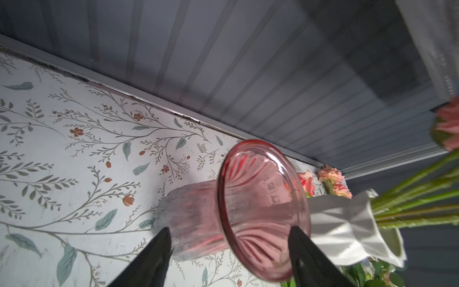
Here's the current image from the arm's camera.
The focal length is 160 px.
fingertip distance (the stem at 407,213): 0.179 m
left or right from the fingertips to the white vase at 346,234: Right
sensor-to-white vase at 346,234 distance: 0.178 m
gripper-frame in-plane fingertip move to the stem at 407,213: 0.169 m right, then 0.036 m down
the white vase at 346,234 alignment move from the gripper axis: 0.131 m right, then 0.077 m down
